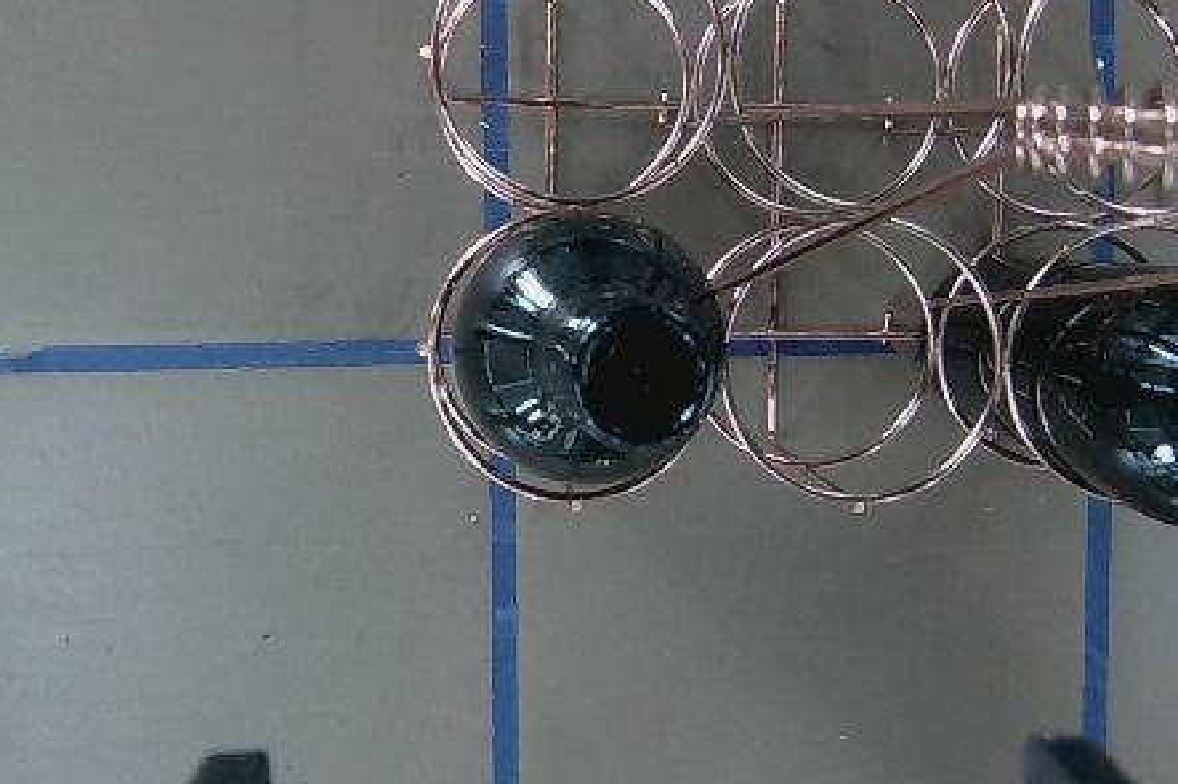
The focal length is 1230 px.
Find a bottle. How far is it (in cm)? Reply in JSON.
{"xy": [586, 328], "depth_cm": 22.6}
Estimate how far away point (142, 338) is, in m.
0.464
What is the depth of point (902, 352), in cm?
47.9
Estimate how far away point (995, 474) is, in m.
0.484
